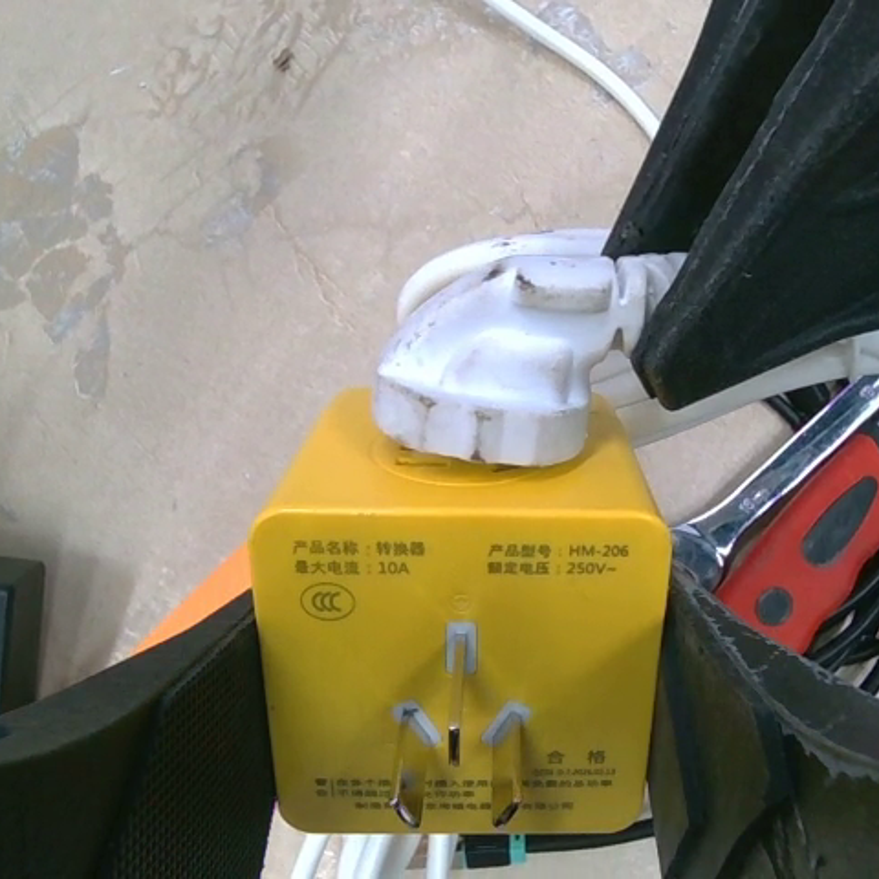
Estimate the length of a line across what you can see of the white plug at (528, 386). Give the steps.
True span ≈ 3.0 cm
Endpoints: (528, 257), (528, 464)
Apparent span = 464 - 257 = 207 px
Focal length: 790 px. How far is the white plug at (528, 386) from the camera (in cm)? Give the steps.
Distance = focal length * true span / apparent span = 790 * 3.0 / 207 = 11.4 cm
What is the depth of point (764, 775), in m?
0.084
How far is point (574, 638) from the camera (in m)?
0.115
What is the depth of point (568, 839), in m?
0.278
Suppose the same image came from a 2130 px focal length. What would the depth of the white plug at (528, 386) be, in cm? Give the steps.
Distance = focal length * true span / apparent span = 2130 * 3.0 / 207 = 30.9 cm
